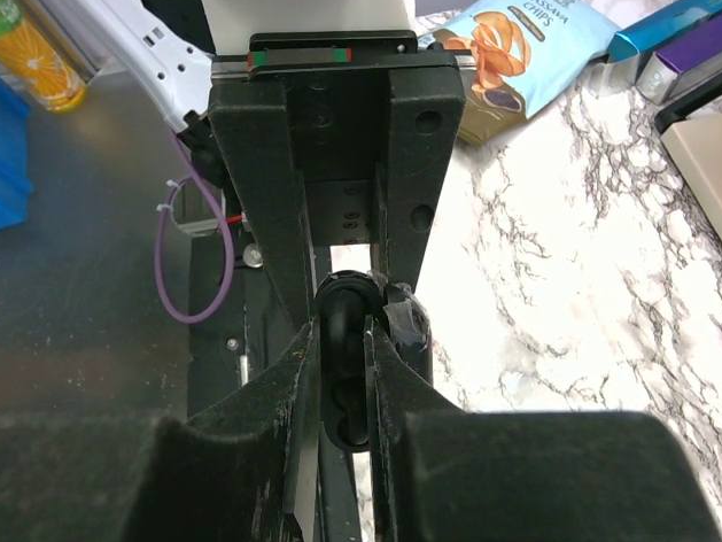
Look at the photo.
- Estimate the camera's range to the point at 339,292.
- about 152mm
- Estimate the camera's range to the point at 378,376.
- about 98mm
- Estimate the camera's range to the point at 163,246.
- about 526mm
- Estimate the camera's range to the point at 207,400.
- about 448mm
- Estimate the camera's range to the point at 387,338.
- about 127mm
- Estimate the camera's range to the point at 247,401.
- about 85mm
